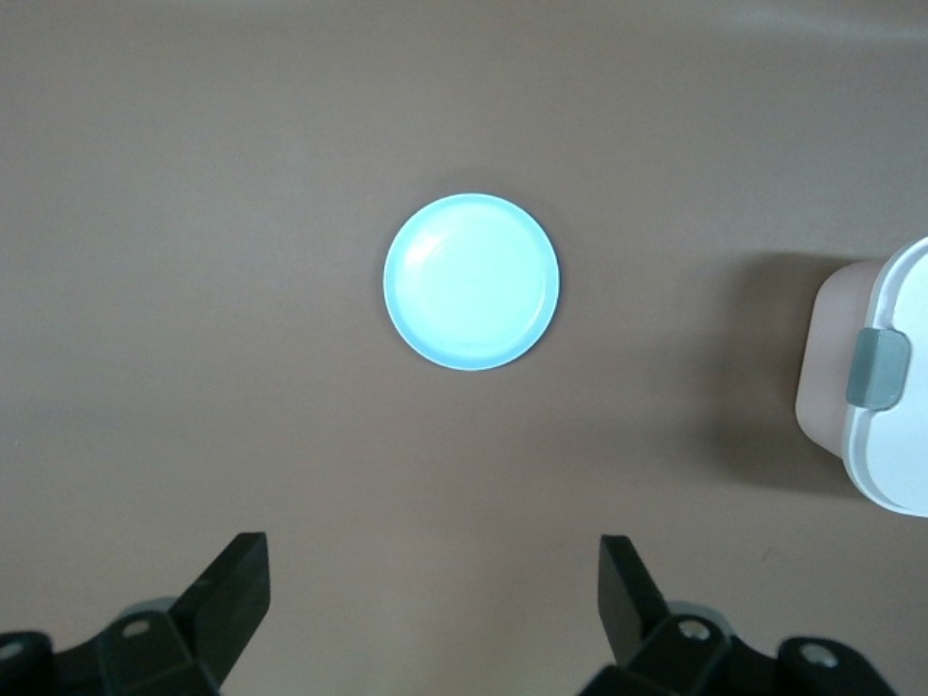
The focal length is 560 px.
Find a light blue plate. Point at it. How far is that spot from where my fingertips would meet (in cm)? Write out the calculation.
Where the fingertips would meet: at (433, 566), depth ≈ 16.4 cm
Light blue plate: at (471, 283), depth ≈ 60.4 cm
Forward = object depth - fingertip depth = 60.4 - 16.4 = 44.0 cm
Right of the fingertips ≈ 1.4 cm
Down from the fingertips ≈ -13.8 cm
Total distance = √(forward² + right² + down²) = √(44.0² + 1.4² + (-13.8)²) = 46.1 cm
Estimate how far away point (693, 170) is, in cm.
58.5
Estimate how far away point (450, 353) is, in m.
0.612
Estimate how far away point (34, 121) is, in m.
0.613
